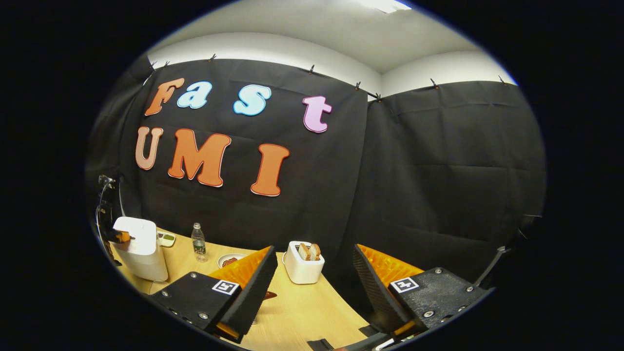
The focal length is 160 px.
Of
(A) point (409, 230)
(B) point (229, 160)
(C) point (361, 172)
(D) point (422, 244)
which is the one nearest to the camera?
(D) point (422, 244)

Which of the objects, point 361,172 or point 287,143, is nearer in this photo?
point 287,143

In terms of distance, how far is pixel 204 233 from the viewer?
689 mm

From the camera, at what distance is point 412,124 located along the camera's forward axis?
750 millimetres

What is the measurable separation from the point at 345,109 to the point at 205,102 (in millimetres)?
890

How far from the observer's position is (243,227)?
2.533ft

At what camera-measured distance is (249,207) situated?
2.566ft

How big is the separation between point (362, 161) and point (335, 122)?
1.124 feet

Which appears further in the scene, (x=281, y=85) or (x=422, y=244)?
(x=281, y=85)

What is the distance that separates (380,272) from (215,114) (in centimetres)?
95.1

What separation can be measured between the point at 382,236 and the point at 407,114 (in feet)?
2.785

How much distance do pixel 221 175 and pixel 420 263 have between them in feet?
3.662

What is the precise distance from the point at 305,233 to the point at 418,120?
103.9cm

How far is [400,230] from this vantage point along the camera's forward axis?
66.1cm

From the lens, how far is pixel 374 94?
111.2 centimetres

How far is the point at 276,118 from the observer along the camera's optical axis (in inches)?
31.06

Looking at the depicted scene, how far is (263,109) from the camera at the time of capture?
758 millimetres

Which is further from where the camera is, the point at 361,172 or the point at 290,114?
the point at 361,172

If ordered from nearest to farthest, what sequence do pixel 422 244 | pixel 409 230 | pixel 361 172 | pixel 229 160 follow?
pixel 422 244 → pixel 409 230 → pixel 229 160 → pixel 361 172

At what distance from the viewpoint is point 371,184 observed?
2.980ft

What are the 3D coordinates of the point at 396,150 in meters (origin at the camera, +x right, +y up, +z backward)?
(0.484, 0.188, -0.818)

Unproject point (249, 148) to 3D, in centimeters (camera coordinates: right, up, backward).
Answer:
(-34.0, 18.1, -75.4)

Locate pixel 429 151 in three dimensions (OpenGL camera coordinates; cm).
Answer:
(59.9, 16.0, -63.8)
